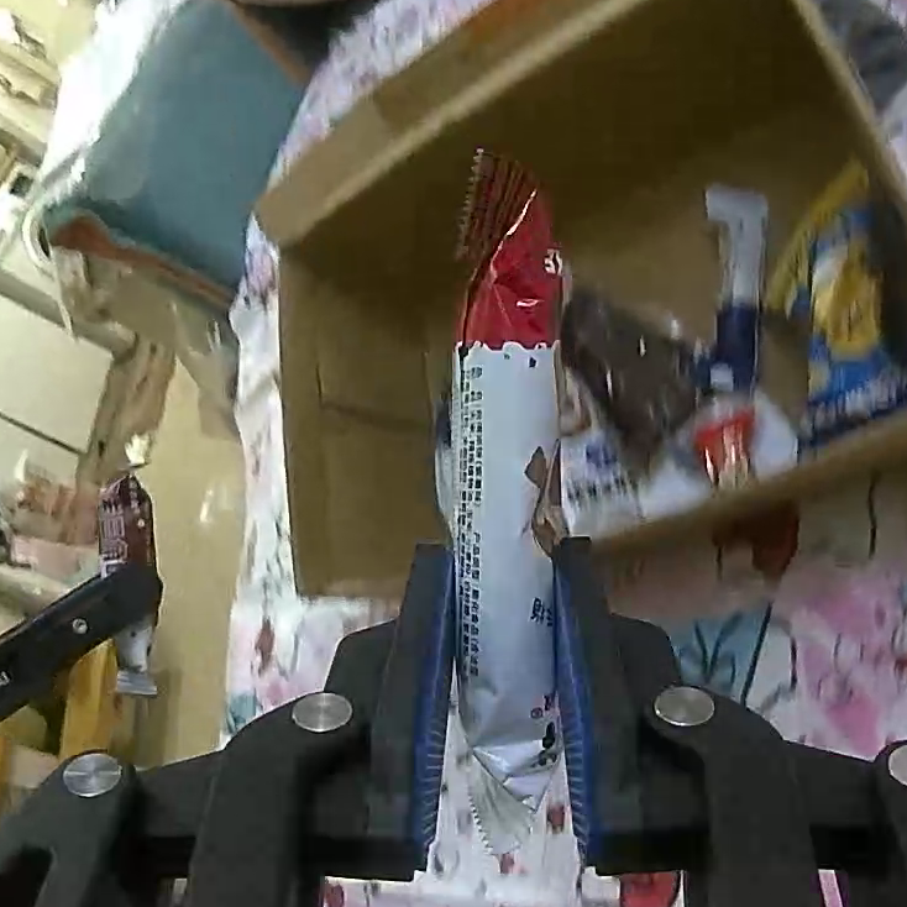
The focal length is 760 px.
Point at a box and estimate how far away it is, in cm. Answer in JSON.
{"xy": [666, 59], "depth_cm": 29.7}
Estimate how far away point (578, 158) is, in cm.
35.2
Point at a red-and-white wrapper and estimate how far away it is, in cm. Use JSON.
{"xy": [508, 337], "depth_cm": 12.7}
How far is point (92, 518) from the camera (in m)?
2.23
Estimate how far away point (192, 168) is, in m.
0.74
